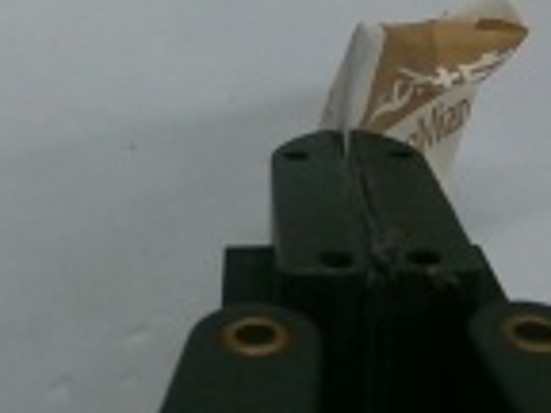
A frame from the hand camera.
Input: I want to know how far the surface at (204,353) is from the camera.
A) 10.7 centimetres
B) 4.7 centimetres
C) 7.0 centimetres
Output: C
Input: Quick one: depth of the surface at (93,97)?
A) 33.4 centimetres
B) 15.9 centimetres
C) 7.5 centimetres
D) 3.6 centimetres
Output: B
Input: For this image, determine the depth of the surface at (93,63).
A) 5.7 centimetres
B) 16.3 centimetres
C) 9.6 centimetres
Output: B
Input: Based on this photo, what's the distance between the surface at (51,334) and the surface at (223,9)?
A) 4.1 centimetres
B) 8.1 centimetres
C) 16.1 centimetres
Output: B
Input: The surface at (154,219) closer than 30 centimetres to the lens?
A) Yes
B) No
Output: A
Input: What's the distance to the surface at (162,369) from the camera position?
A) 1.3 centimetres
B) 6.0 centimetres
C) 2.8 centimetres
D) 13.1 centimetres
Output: D
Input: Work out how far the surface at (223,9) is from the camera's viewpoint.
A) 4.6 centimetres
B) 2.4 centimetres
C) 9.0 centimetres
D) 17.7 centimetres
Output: D
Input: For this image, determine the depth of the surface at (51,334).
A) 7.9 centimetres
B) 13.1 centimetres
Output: B
